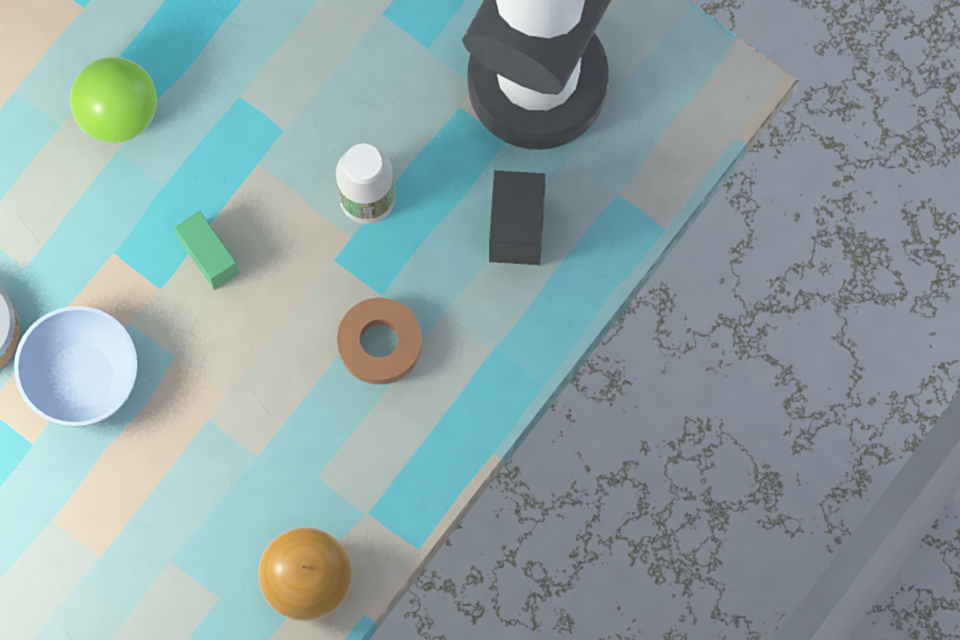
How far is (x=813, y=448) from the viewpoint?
390.7 cm

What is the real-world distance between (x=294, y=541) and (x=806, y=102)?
1316mm

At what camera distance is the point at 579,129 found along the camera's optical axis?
297.7cm

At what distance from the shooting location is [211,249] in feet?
9.658

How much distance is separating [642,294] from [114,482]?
1.130m

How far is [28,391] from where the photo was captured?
2.927 meters

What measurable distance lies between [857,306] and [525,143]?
3.416 ft

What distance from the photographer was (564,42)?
279.6 cm

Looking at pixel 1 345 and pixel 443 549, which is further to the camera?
pixel 443 549

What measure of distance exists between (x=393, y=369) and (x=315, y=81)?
0.854 feet

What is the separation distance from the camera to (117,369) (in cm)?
294.9

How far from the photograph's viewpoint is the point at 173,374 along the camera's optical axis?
2.956 m

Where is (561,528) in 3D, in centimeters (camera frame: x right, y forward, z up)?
(8.8, 388.8, -22.4)

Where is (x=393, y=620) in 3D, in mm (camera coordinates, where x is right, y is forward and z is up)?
(-93, 3865, -321)

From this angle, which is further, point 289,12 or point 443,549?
point 443,549

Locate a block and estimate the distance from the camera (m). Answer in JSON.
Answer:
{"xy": [517, 217], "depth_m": 2.918}

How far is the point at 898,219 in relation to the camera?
13.016 ft
